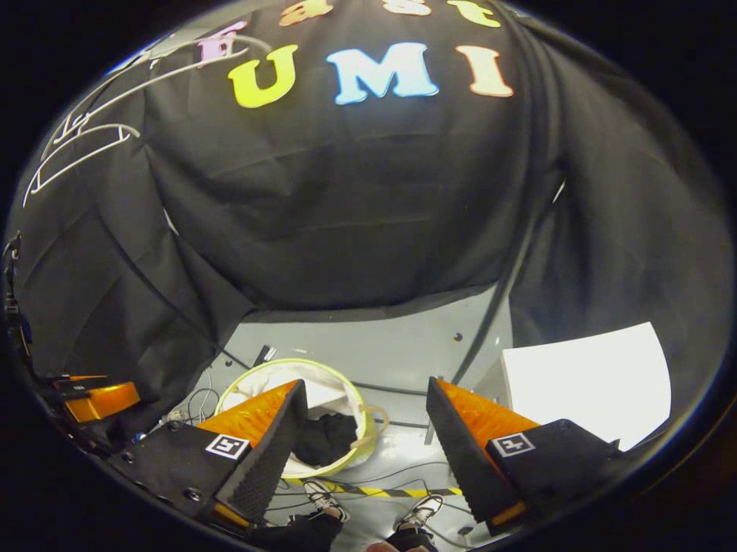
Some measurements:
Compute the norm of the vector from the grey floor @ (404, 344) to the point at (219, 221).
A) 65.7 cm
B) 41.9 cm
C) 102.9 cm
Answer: C)
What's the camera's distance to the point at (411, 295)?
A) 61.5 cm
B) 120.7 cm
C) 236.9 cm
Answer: B)
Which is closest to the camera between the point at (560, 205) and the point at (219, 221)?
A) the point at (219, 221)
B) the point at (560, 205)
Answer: B)
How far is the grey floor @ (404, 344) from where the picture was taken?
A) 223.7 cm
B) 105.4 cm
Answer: B)
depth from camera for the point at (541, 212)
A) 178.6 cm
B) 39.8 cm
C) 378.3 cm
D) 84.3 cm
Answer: D)
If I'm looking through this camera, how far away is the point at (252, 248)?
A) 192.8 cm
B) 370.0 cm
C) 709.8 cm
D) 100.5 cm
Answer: D)
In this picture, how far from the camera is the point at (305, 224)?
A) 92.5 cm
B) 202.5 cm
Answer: A)
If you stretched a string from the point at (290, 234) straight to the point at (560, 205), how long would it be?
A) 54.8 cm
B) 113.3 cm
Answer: B)
